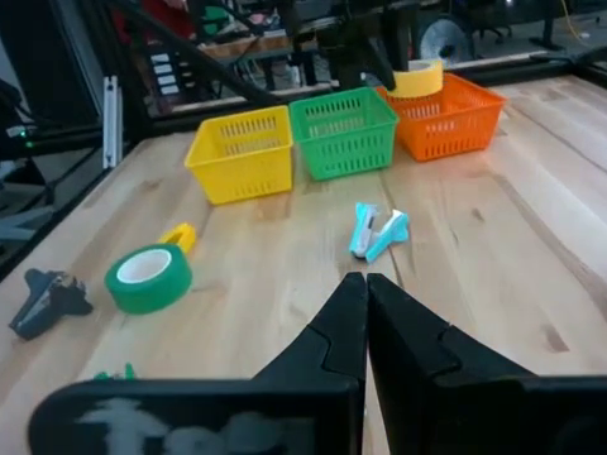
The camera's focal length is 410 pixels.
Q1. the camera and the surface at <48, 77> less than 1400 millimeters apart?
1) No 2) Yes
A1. 1

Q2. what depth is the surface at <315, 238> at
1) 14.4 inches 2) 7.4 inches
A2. 1

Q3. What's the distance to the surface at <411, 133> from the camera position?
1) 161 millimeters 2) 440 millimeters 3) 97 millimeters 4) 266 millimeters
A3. 2

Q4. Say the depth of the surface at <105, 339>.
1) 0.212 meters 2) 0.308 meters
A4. 2

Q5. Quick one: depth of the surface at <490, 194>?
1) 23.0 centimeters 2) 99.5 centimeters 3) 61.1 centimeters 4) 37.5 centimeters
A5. 4

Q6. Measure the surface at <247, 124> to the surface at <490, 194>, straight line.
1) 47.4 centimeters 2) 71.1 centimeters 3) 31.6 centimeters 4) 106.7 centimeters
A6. 3

